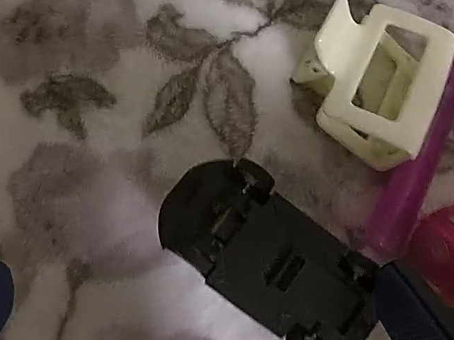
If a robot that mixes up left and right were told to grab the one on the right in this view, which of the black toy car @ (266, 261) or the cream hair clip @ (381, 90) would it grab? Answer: The black toy car.
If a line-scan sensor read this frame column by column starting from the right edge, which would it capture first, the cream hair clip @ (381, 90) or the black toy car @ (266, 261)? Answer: The cream hair clip.
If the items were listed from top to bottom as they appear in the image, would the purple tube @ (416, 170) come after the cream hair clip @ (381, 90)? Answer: Yes.
